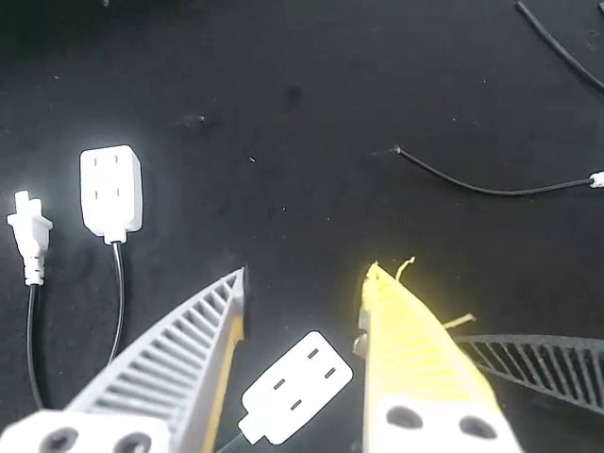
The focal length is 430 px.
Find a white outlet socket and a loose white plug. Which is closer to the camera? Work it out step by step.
White outlet socket: pixel (297, 387), depth ≈ 21.9 cm
Loose white plug: pixel (28, 231), depth ≈ 24.5 cm
Comparison: 21.9 < 24.5
Answer: white outlet socket
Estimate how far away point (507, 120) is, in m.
0.304
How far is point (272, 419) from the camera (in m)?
0.212
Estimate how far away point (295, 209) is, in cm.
27.0
